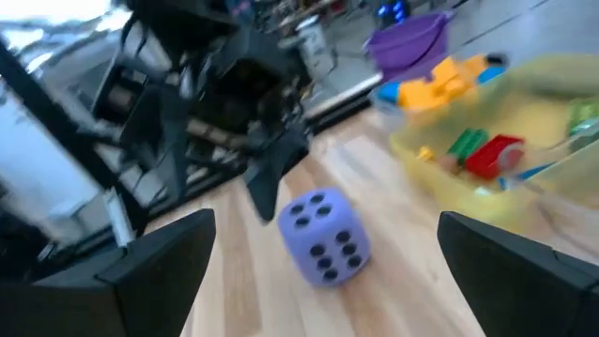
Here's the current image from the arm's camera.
[request] Check whether the distance from the camera to the spot at (53, 214) is below 240 cm.
[reply] Yes.
[request] The spot at (432, 21) or the spot at (461, 237), which one's closer?
[reply] The spot at (461, 237).
[request] Looking at this photo, what's the depth of the spot at (28, 178)?
[reply] 301.6 cm.
[request] From the camera's point of view, is the spot at (247, 314) more than 50 cm away?
[reply] No.
[request] Which is closer to the camera if you compare the spot at (43, 293) and the spot at (267, 319)?
[reply] The spot at (43, 293).
[request] Distance of the spot at (461, 237) relative to the spot at (28, 178)?
[reply] 401.5 cm.
[request] Length of the straight line joining the spot at (267, 319) and the spot at (247, 314)?
[reply] 3.0 cm.
